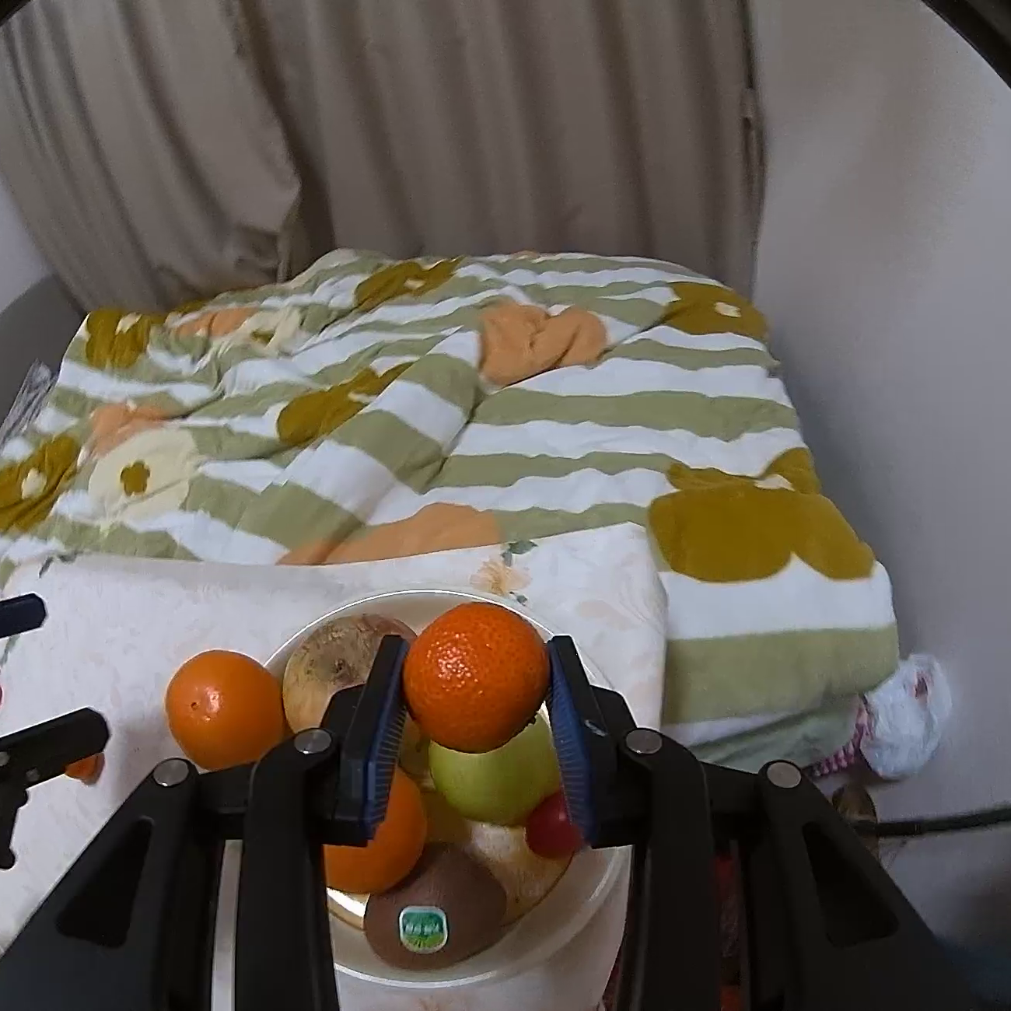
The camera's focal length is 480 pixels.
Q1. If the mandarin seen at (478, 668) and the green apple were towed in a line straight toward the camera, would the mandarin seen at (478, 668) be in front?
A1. yes

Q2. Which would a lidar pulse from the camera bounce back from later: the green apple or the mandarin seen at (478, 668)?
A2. the green apple

